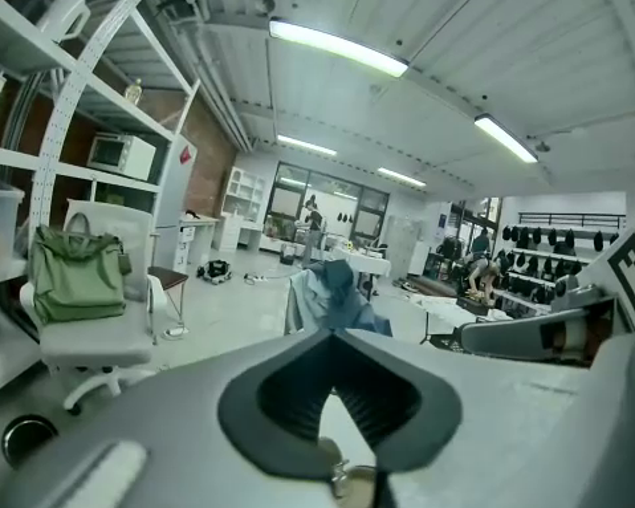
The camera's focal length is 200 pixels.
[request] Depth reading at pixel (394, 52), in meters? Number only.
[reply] 1.29
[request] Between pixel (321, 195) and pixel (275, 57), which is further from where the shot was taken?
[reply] pixel (321, 195)
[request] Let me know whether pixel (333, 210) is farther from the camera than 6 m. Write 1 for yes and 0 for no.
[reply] 0
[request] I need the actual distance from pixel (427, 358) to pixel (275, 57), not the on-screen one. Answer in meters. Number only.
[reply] 2.92
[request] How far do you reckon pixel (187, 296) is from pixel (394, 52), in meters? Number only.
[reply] 3.18
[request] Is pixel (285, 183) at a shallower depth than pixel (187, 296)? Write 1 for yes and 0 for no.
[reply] 0
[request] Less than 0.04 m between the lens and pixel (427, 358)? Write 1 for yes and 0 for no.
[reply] 0
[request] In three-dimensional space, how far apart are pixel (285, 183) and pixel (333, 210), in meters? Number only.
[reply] 1.22
